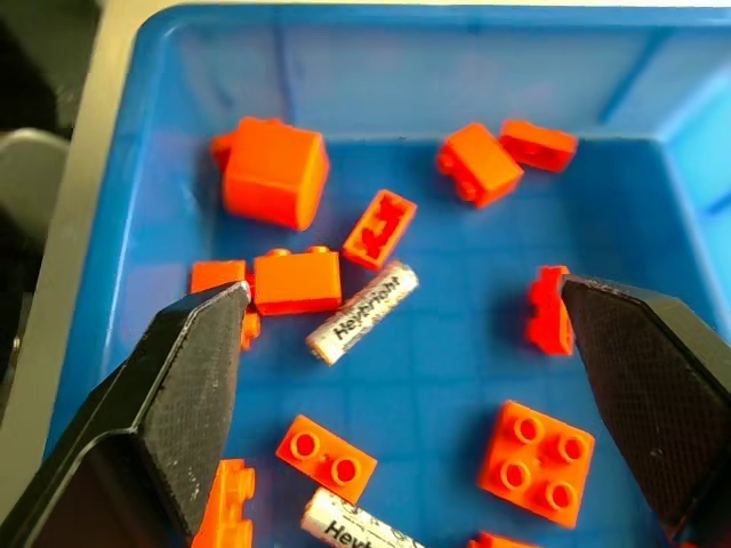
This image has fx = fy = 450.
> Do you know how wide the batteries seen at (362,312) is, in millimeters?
13 millimeters
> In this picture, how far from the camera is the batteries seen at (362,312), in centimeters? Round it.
16 centimeters
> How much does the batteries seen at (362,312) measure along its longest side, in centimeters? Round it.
5 centimeters
